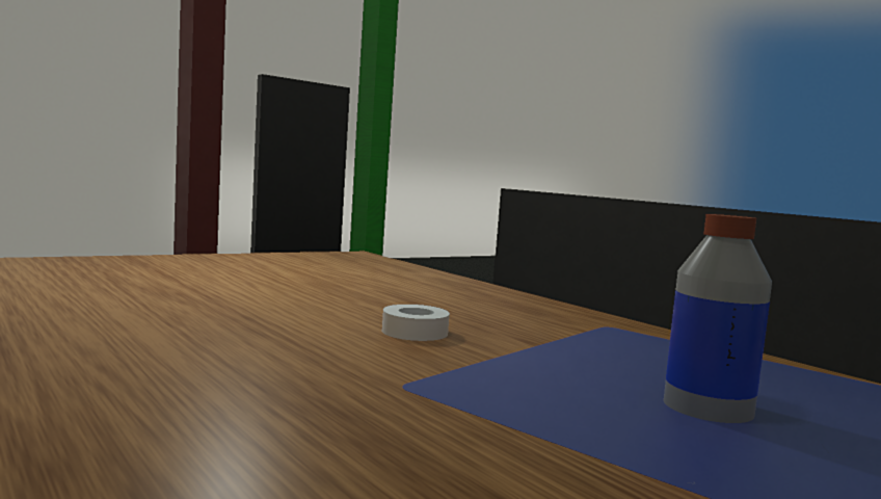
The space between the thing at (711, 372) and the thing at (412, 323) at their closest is 19 centimetres.
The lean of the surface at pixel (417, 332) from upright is 0°.
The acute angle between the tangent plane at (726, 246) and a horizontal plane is 59°.
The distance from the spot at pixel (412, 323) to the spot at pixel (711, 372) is 24 centimetres.
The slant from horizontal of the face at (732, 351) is 90°.
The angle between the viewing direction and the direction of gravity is 84°.
